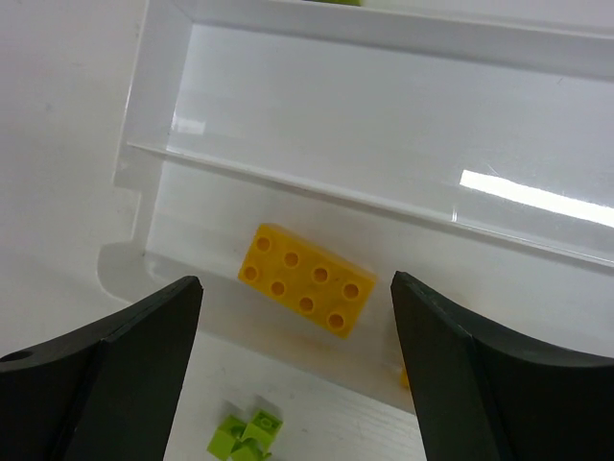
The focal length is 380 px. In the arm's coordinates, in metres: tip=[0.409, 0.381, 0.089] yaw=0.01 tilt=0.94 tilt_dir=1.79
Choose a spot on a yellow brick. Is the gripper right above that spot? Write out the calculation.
Yellow brick: pixel (314, 282)
Spot straight below the gripper: (316, 275)
Offset right in the picture ≈ -0.001 m
Offset up in the picture ≈ -0.003 m
Picture right, in the arm's axes = (cos(yaw), sin(yaw)) = (cos(0.01), sin(0.01)) = (1.000, 0.010)
Picture up, in the arm's axes = (-sin(yaw), cos(yaw)) = (-0.010, 1.000)
Move = offset right × picture right + offset up × picture up = -0.001 × (1.000, 0.010) + (-0.003) × (-0.010, 1.000) = (-0.001, -0.003) m
New position = tip + move = (0.409, 0.381) + (-0.001, -0.003) = (0.408, 0.378) m
Distance to move = √((-0.001)² + (-0.003)²) = 0.003 m
Lined up (within 0.02 m)? 0.003 < 0.02, so yes
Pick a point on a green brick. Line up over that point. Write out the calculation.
Green brick: pixel (224, 442)
Spot straight below the gripper: (316, 275)
Offset right in the picture ≈ -0.057 m
Offset up in the picture ≈ -0.093 m
Picture right, in the arm's axes = (cos(yaw), sin(yaw)) = (cos(0.01), sin(0.01)) = (1.000, 0.010)
Picture up, in the arm's axes = (-sin(yaw), cos(yaw)) = (-0.010, 1.000)
Move = offset right × picture right + offset up × picture up = -0.057 × (1.000, 0.010) + (-0.093) × (-0.010, 1.000) = (-0.056, -0.094) m
New position = tip + move = (0.409, 0.381) + (-0.056, -0.094) = (0.353, 0.287) m
Distance to move = √((-0.056)² + (-0.094)²) = 0.109 m
Already lined up (within 0.02 m)? 0.109 ≥ 0.02, so no
